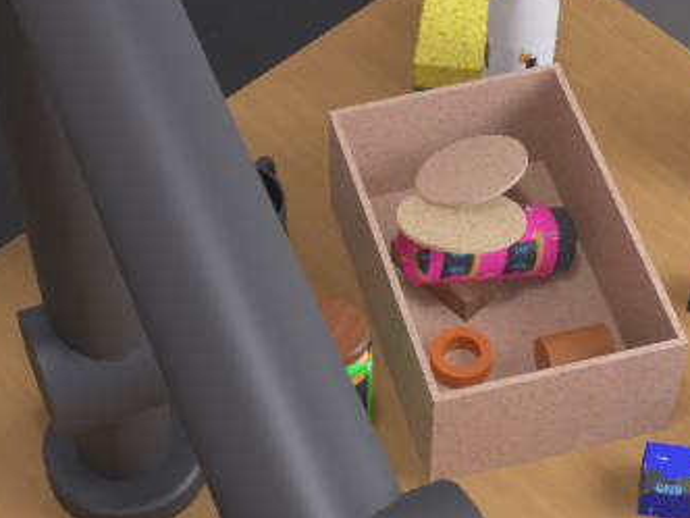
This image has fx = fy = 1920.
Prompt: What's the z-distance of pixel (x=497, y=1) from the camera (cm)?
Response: 164 centimetres.

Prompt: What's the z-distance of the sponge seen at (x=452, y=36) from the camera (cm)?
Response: 177 centimetres.

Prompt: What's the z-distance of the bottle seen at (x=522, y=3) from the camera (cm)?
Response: 162 centimetres.

